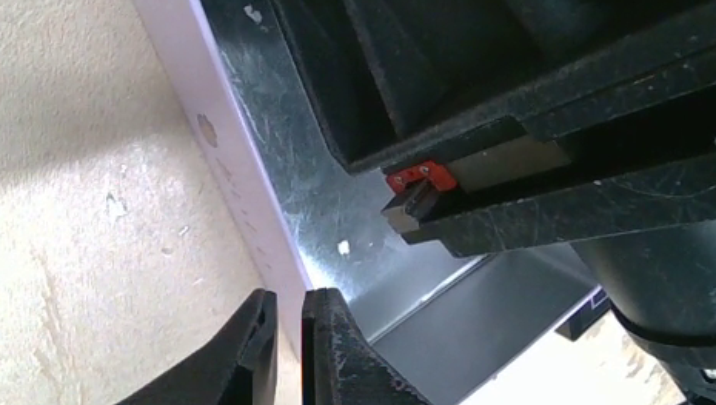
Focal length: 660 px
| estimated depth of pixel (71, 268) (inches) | 7.3 |
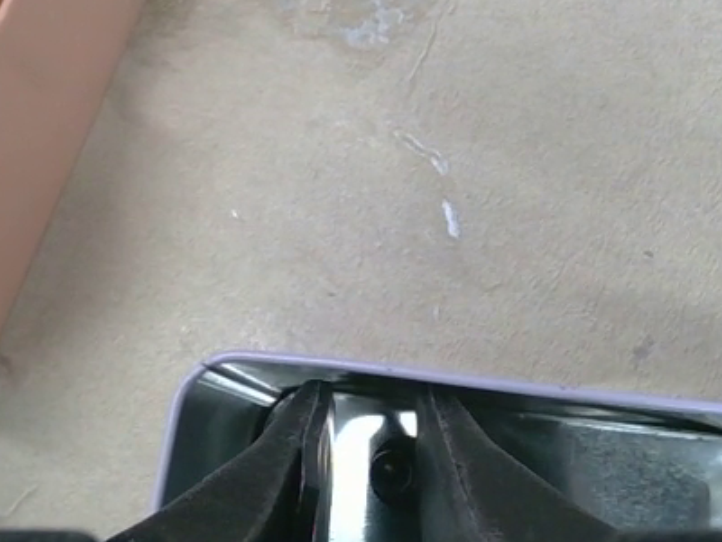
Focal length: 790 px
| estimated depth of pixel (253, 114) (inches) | 8.1 |
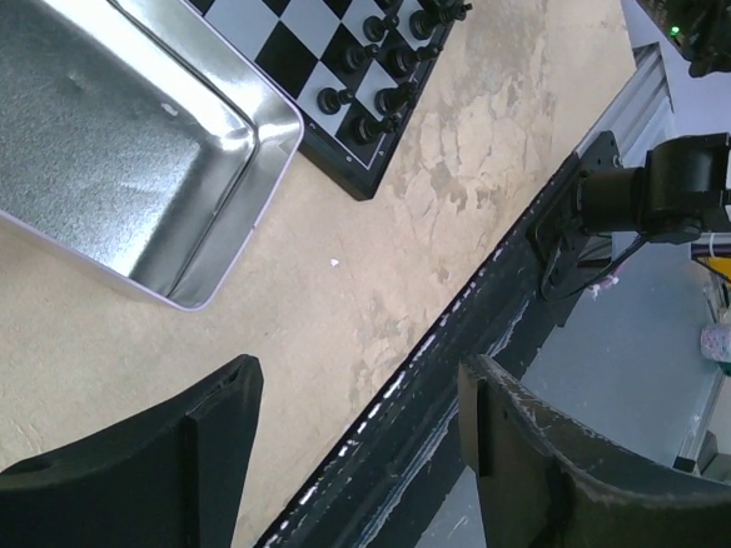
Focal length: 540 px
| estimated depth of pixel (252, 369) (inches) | 5.4 |
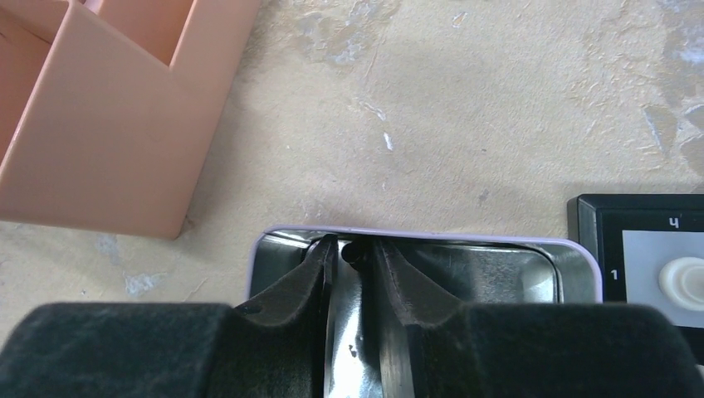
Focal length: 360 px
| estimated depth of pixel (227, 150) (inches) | 8.0 |
